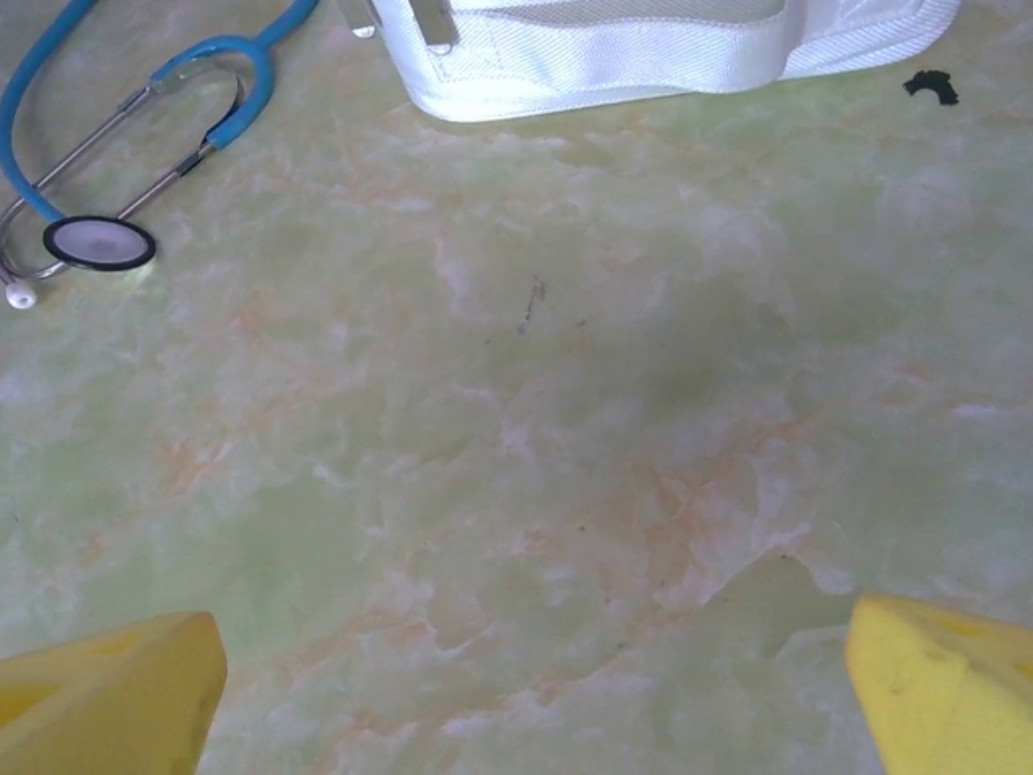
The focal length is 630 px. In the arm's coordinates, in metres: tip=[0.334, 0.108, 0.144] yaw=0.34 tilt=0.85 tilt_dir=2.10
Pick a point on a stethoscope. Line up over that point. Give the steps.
Stethoscope: pixel (102, 242)
Going straight down, the gripper lands at: (616, 642)
Offset right in the picture ≈ -0.233 m
Offset up in the picture ≈ 0.186 m
Picture right, in the arm's axes = (cos(yaw), sin(yaw)) = (cos(0.34), sin(0.34)) = (0.943, 0.333)
Picture up, in the arm's axes = (-sin(yaw), cos(yaw)) = (-0.333, 0.943)
Move = offset right × picture right + offset up × picture up = -0.233 × (0.943, 0.333) + 0.186 × (-0.333, 0.943) = (-0.282, 0.098) m
Goal = tip + move = (0.334, 0.108) + (-0.282, 0.098) = (0.052, 0.206) m
Distance to move = √((-0.282)² + 0.098²) = 0.299 m
Lined up before moving (within 0.02 m)? 0.299 ≥ 0.02, so no
